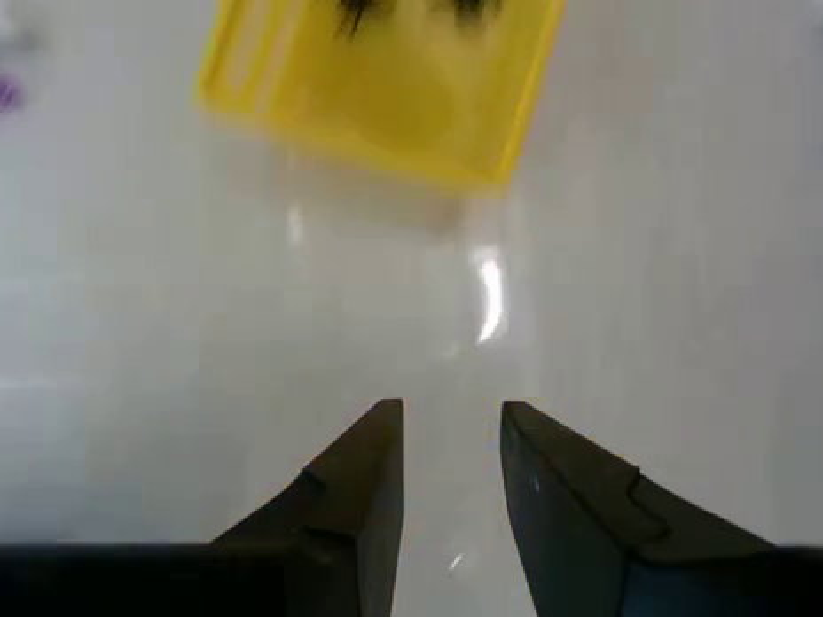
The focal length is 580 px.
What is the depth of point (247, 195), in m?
0.25
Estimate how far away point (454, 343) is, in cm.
24.9
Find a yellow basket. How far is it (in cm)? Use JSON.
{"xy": [403, 89], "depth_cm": 25.0}
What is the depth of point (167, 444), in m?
0.24
